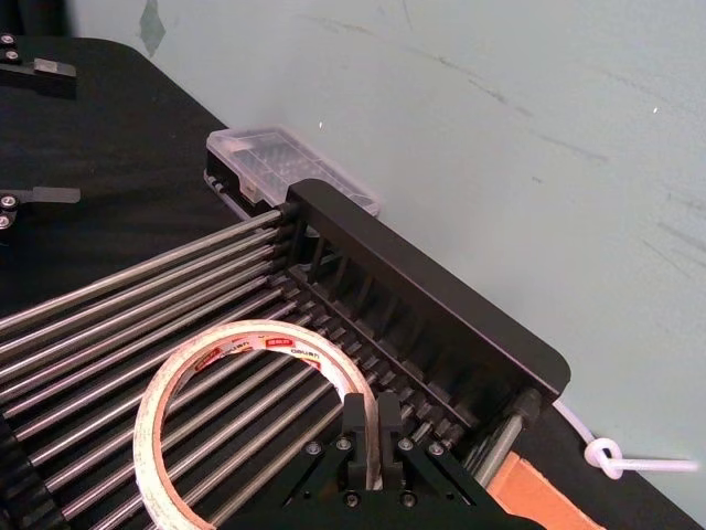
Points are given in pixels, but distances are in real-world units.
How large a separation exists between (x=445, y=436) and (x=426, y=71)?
0.858ft

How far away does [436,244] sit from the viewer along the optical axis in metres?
0.38

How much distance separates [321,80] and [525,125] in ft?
0.67

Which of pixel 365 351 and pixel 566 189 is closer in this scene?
pixel 566 189

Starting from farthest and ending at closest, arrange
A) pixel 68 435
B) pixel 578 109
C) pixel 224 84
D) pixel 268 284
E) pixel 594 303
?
pixel 224 84 > pixel 268 284 > pixel 594 303 > pixel 578 109 > pixel 68 435

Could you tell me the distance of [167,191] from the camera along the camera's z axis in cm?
41.1

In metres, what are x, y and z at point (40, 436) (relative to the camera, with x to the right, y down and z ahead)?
(-0.162, 0.085, 0.221)

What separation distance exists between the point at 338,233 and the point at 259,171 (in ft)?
0.44

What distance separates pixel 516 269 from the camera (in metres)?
0.33

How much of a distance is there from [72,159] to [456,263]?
1.212 feet

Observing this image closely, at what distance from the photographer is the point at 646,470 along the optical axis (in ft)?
1.01

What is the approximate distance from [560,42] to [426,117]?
0.11 m

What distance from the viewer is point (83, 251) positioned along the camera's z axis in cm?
33.0

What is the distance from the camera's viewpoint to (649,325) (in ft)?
0.91

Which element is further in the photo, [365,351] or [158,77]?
[158,77]

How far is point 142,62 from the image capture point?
24.26 inches

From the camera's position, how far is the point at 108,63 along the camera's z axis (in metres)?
0.59

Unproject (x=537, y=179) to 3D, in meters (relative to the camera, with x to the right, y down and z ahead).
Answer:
(0.124, -0.063, 0.294)

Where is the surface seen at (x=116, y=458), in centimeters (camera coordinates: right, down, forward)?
(-12.4, 9.7, 22.3)

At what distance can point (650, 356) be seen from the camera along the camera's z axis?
0.925 ft

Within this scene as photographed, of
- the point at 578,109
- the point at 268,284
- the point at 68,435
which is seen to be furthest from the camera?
the point at 268,284

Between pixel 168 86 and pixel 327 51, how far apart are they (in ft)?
0.98

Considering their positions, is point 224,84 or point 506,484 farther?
point 224,84
